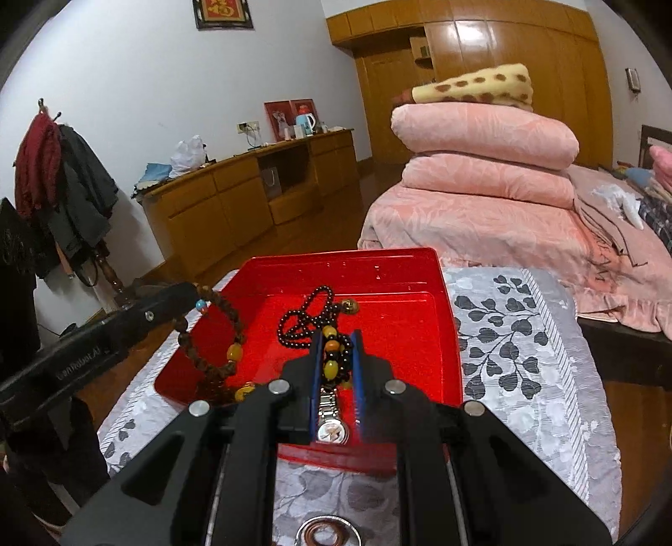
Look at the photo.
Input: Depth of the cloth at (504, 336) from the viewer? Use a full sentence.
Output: The camera sees the cloth at (504, 336) at a depth of 9.2 inches.
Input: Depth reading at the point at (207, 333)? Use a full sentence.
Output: The point at (207, 333) is at a depth of 10.1 inches.
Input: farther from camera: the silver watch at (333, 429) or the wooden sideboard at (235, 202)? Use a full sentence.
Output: Given the silver watch at (333, 429) and the wooden sideboard at (235, 202), the farther one from the lens is the wooden sideboard.
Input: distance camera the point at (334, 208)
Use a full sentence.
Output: The point at (334, 208) appears at a camera distance of 84.8 inches.
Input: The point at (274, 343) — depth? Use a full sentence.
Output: The estimated depth of the point at (274, 343) from the camera is 11.7 inches.
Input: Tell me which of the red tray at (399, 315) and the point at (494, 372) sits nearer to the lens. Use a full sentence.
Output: Out of the red tray at (399, 315) and the point at (494, 372), closest to the camera is the point at (494, 372).
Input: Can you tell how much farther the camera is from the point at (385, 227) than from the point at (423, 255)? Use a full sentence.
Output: Relative to the point at (423, 255), the point at (385, 227) is further back by 17.6 inches.
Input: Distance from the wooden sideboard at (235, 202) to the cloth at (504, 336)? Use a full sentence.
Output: Measured in 3D, the distance from the cloth at (504, 336) to the wooden sideboard at (235, 202) is 67.4 inches.
